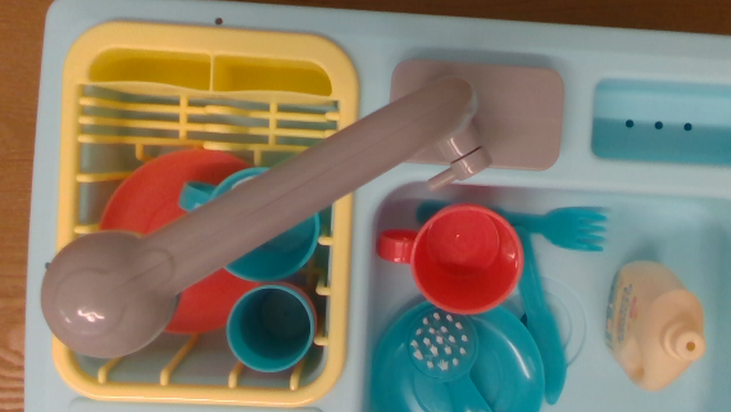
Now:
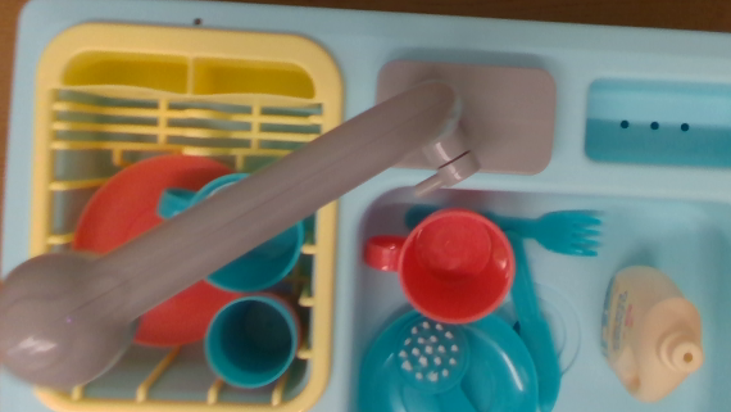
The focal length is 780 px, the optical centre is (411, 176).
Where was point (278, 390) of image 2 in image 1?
[296, 375]
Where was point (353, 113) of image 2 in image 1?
[368, 110]
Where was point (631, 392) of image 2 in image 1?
[635, 381]
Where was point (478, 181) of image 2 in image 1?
[489, 177]
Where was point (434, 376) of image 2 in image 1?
[444, 365]
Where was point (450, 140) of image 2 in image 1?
[463, 136]
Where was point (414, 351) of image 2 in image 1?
[425, 340]
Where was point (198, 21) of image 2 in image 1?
[219, 20]
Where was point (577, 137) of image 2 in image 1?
[584, 135]
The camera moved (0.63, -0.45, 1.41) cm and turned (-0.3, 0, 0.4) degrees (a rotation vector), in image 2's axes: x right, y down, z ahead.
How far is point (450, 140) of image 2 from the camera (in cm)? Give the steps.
Match in image 1: (463, 136)
Lens distortion: small
Corrected for the turn = (463, 136) rotated by (0.3, 0, -0.4) degrees = (463, 132)
Parallax in x = 463 - 450 = 13 px
Pixels from centre = 463 - 411 = 52 px
Depth = (focal length * move right - pixels from centre * move ahead) / parallax = (780 * 0.63 - 52 * 1.41) / 13 = (491.4 - 73.32) / 13 = 418.08 / 13 = 32.2 cm
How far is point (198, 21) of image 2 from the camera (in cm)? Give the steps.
Match in image 1: (219, 20)
Lens distortion: small
Corrected for the turn = (219, 20) rotated by (0.3, 0, -0.4) degrees = (218, 17)
Parallax in x = 218 - 198 = 20 px
Pixels from centre = 218 - 411 = -193 px
Depth = (focal length * move right - pixels from centre * move ahead) / parallax = (780 * 0.63 - (-193) * 1.41) / 20 = (491.4 - (-272.13)) / 20 = 763.53 / 20 = 38.2 cm
